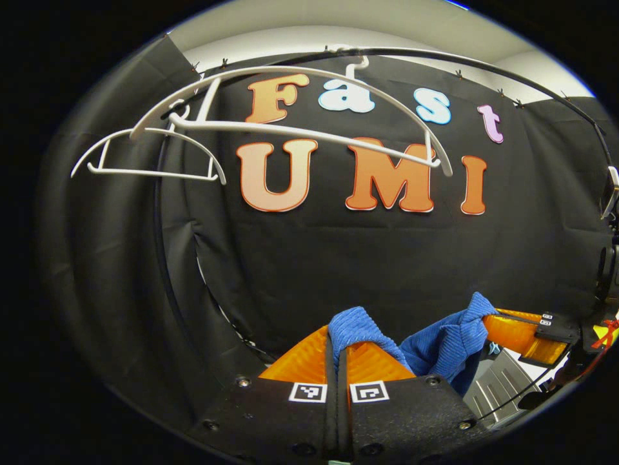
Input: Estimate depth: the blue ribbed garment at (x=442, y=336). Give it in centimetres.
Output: 15.4 centimetres
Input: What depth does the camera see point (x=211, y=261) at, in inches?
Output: 33.5 inches
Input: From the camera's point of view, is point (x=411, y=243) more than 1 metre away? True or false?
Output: False
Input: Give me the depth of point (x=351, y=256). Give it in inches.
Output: 30.6 inches
